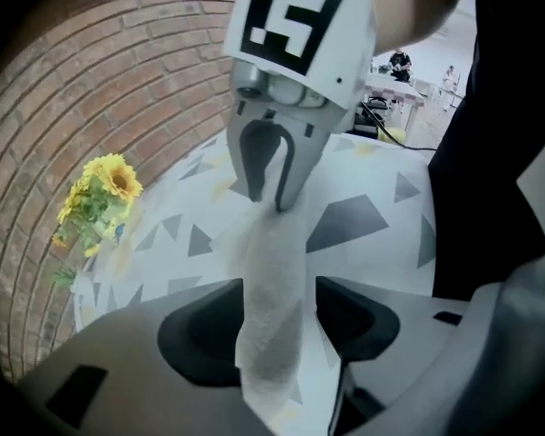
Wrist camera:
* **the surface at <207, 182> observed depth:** 28.4 centimetres
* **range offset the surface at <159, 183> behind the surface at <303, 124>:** 24.7 centimetres
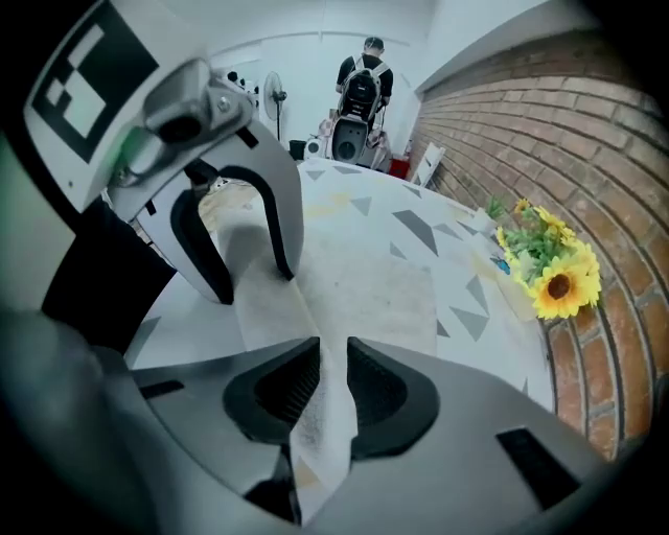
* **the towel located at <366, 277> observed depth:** 18.2 centimetres
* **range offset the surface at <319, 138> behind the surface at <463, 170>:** 151.9 centimetres
